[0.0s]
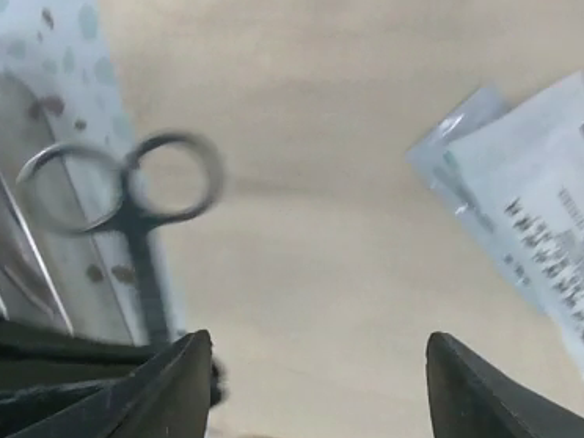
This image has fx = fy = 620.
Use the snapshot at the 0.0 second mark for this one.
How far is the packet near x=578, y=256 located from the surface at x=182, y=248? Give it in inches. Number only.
8.6
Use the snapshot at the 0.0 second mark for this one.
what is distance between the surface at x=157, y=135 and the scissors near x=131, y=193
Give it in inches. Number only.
2.0
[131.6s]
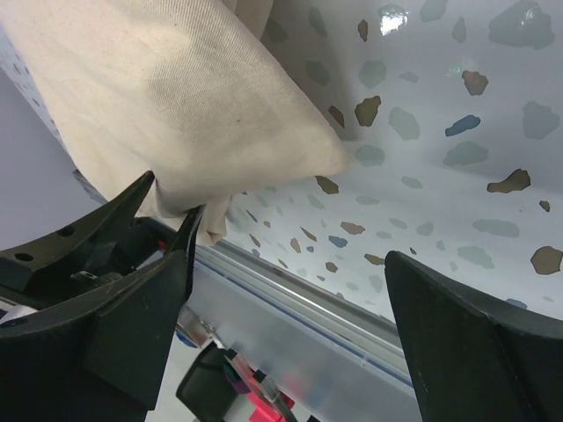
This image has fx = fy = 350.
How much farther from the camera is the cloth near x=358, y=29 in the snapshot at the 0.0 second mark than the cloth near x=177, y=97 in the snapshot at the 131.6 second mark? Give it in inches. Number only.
3.7
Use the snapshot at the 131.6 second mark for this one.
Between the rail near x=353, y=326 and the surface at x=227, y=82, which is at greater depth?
rail near x=353, y=326
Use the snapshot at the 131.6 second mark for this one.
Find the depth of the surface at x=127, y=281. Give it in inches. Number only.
4.2
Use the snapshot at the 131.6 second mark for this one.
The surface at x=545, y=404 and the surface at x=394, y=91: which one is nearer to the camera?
surface at x=545, y=404
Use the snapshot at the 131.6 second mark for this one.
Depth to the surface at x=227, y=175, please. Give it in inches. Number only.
8.1
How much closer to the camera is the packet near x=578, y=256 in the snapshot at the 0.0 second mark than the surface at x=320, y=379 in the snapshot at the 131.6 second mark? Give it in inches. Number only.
13.2
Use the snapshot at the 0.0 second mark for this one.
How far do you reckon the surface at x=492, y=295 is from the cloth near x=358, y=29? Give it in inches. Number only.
5.1
